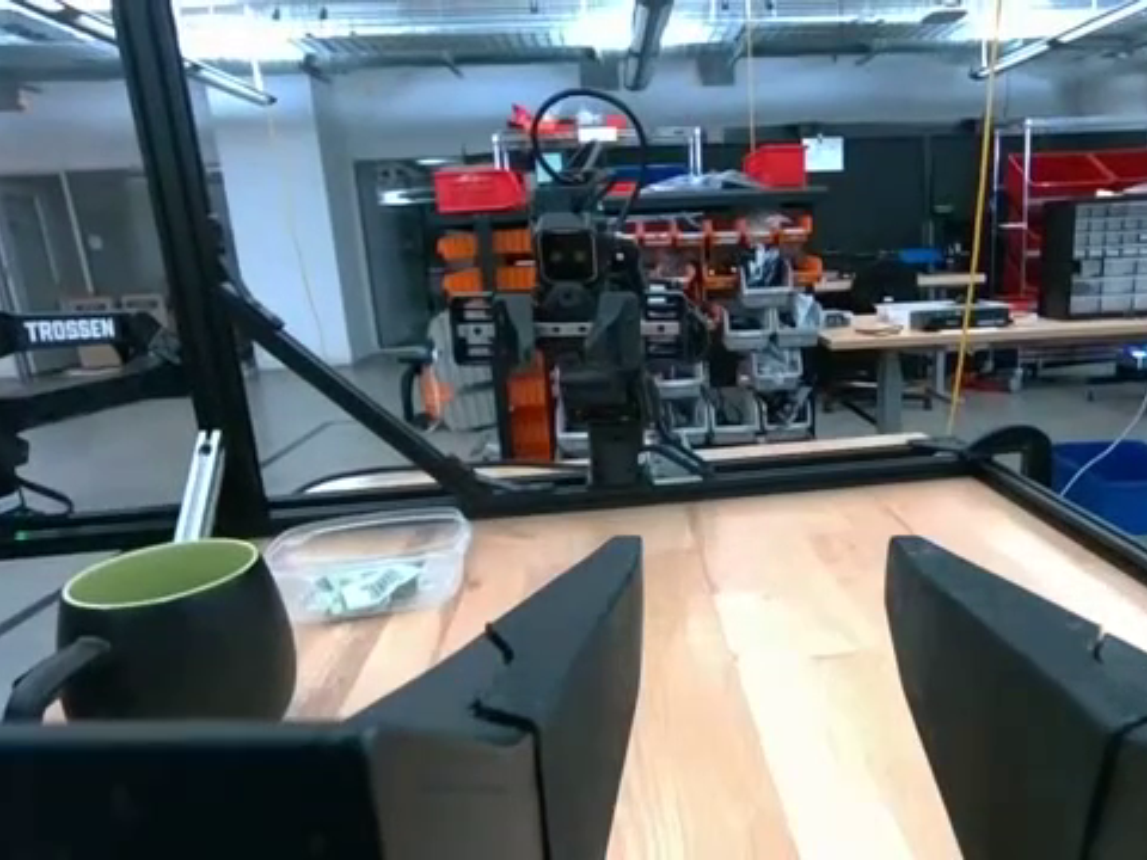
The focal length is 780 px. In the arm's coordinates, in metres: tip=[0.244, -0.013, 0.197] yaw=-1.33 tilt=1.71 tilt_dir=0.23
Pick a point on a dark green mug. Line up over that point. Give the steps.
Dark green mug: at (175, 643)
Going straight down, the gripper lands: below the image
Error right in the image ≈ -0.259 m
Error up in the image ≈ 0.228 m
Image right, in the arm's axes = (cos(yaw), sin(yaw)) = (cos(-1.33), sin(-1.33)) = (0.238, -0.971)
Image up, in the arm's axes = (-sin(yaw), cos(yaw)) = (0.971, 0.238)
Move = error right × image right + error up × image up = -0.259 × (0.238, -0.971) + 0.228 × (0.971, 0.238) = (0.160, 0.306) m
Target = tip + move = (0.244, -0.013) + (0.160, 0.306) = (0.404, 0.293) m
Distance to move = √(0.160² + 0.306²) = 0.345 m
Lined up before the move (within 0.02 m)? 0.345 ≥ 0.02, so no
